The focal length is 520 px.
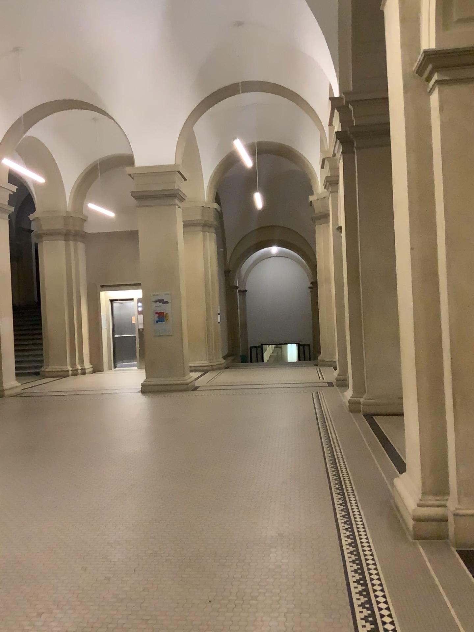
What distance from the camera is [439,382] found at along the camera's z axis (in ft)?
11.8

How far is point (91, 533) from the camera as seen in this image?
12.5 feet

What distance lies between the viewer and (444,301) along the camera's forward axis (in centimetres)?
352

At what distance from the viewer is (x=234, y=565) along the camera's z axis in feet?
10.6

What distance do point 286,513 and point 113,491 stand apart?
162cm

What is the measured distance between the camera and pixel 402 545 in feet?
11.1

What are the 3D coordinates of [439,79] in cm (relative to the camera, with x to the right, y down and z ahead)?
(134, -151, 344)

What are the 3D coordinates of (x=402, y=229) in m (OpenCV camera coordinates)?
(1.17, -0.56, 3.68)

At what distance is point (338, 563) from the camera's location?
3.19 meters

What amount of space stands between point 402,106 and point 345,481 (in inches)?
121

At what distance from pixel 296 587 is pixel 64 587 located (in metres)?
1.35

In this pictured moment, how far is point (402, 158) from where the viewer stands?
369 centimetres

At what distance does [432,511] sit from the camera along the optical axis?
11.6 feet

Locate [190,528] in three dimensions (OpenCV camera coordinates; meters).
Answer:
(-0.33, 1.60, 3.81)

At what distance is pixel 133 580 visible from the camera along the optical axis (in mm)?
3117
